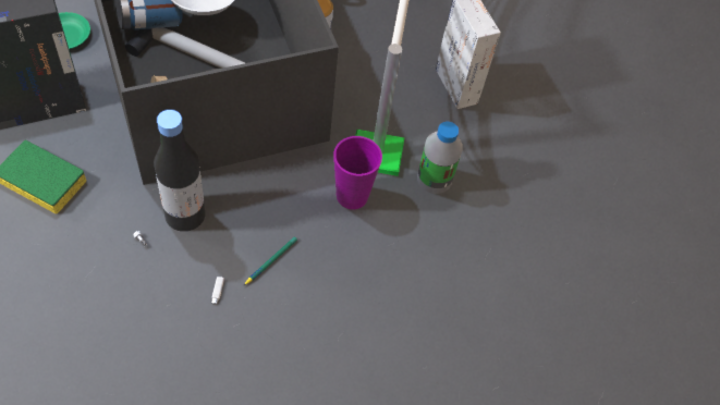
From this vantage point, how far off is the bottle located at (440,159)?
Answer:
1.25 meters
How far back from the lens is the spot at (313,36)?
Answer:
1.28 meters
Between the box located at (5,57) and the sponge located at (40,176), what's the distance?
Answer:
0.18 meters
